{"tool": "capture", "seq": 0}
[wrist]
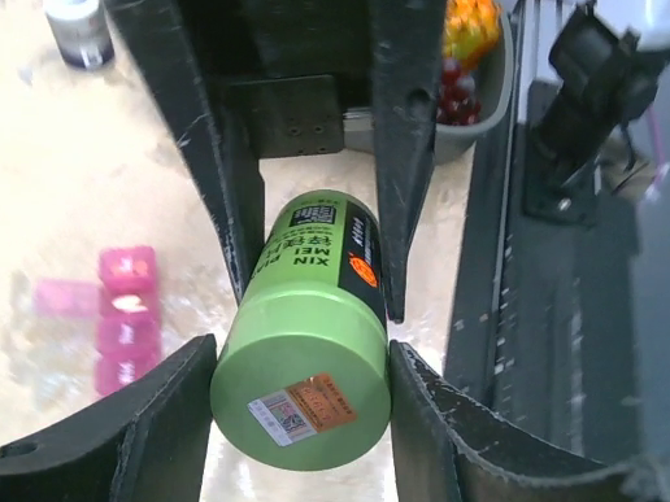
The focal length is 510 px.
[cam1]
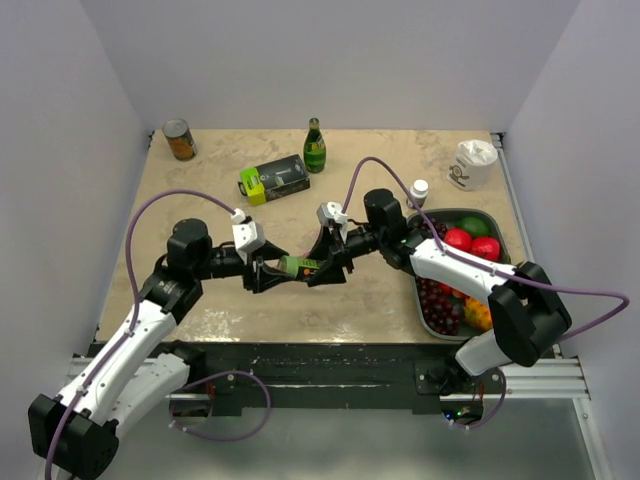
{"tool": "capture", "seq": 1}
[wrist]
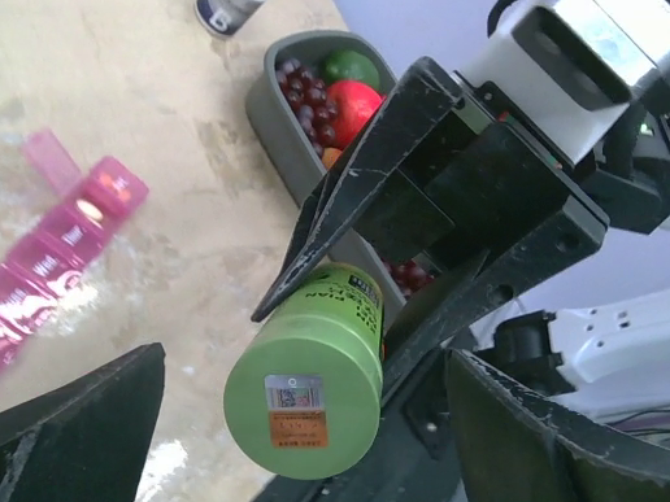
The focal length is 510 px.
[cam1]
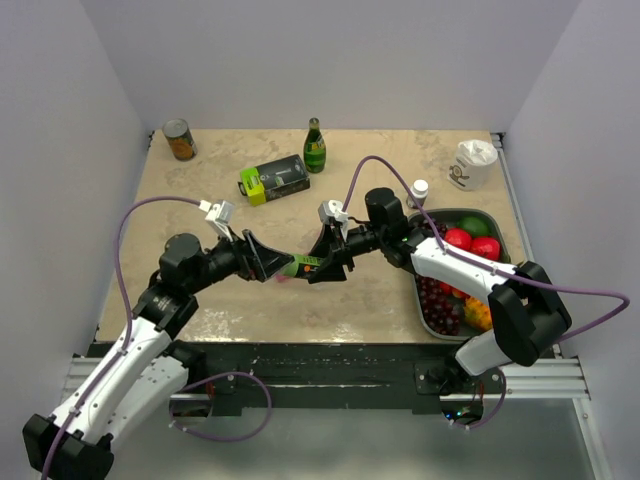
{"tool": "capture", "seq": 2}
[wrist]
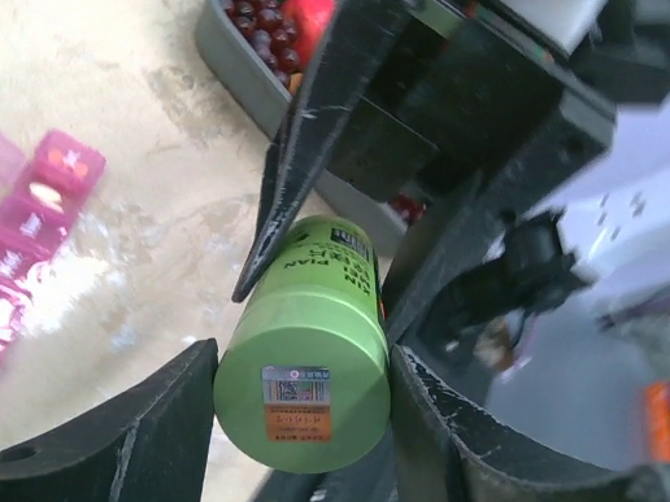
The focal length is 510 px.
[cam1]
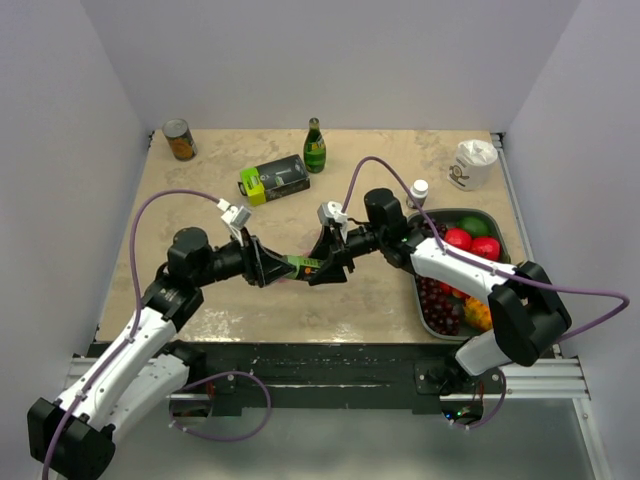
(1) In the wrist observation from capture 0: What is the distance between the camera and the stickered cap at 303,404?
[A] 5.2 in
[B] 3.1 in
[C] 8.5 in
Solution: A
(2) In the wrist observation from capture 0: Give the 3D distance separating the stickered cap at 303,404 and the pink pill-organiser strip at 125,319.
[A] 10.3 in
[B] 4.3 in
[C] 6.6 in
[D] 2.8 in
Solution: A
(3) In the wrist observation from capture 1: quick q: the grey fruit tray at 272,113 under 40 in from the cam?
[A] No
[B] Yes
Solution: B
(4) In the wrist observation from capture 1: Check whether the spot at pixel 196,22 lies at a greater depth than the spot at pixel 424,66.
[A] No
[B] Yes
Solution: B
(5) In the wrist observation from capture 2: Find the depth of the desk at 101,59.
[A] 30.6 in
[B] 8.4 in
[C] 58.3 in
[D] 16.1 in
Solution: D
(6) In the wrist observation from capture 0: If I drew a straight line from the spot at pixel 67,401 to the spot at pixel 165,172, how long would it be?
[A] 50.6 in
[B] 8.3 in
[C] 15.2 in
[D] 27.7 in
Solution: B
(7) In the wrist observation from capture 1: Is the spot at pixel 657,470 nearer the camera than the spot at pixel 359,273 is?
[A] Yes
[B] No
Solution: A
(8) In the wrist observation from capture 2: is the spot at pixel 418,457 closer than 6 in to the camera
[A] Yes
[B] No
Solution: A
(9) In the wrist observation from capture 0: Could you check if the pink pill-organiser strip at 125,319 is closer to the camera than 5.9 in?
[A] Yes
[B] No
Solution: B
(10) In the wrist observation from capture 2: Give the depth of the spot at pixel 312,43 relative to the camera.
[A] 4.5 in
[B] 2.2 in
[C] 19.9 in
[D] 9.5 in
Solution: C
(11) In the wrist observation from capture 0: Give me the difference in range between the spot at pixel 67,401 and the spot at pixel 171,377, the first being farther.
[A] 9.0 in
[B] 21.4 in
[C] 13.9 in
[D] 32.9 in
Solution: A
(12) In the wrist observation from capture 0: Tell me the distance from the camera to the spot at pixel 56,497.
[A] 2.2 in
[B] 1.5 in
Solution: A
